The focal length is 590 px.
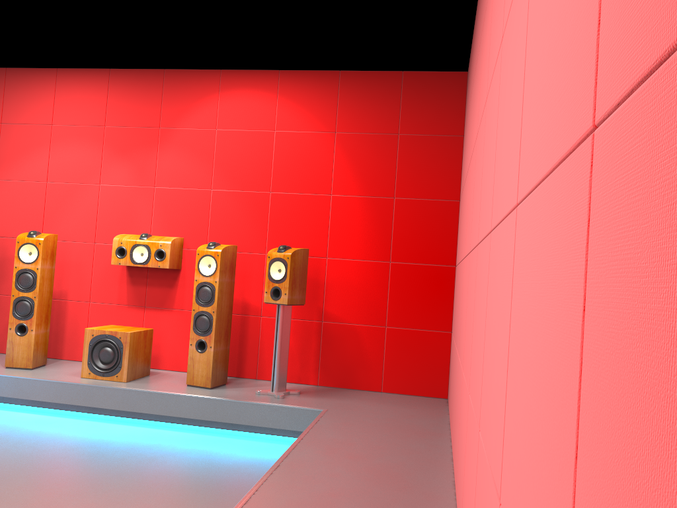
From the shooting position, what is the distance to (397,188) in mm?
4547

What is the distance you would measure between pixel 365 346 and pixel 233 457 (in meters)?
1.43

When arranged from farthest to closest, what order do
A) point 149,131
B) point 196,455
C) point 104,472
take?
1. point 149,131
2. point 196,455
3. point 104,472

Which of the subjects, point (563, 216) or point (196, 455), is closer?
point (563, 216)

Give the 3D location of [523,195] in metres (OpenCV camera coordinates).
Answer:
(0.29, -0.09, 0.92)

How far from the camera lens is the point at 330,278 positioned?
4601mm

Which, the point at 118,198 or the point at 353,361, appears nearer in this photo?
the point at 353,361

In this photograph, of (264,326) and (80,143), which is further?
(80,143)

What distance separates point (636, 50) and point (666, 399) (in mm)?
236

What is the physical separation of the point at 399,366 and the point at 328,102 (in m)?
2.14

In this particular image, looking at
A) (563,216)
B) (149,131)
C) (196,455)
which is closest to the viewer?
(563,216)

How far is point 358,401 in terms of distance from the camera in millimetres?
4093

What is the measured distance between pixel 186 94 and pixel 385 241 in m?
2.07

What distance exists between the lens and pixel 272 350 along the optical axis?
465 centimetres

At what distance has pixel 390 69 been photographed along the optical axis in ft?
15.1

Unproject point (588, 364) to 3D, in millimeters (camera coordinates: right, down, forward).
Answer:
(202, 89, 473)

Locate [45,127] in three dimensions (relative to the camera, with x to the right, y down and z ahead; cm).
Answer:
(-254, -110, 509)

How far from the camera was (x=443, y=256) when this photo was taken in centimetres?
446

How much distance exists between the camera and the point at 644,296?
0.36m

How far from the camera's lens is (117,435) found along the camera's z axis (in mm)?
3749

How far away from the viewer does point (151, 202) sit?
489 centimetres

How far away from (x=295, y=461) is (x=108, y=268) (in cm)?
295

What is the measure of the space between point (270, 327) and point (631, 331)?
4382 millimetres
